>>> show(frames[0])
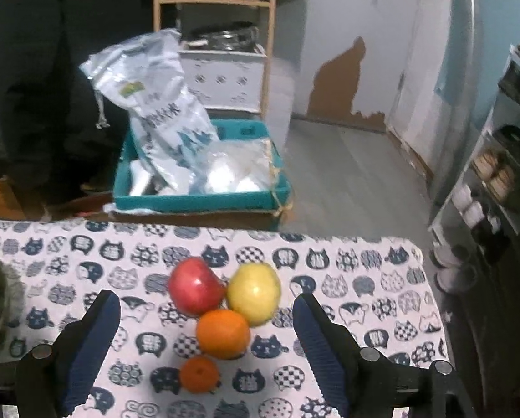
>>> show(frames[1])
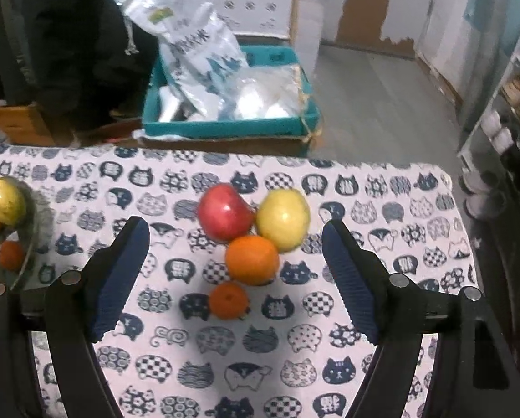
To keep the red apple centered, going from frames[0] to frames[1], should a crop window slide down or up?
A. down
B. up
B. up

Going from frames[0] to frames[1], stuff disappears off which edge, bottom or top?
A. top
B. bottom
A. top

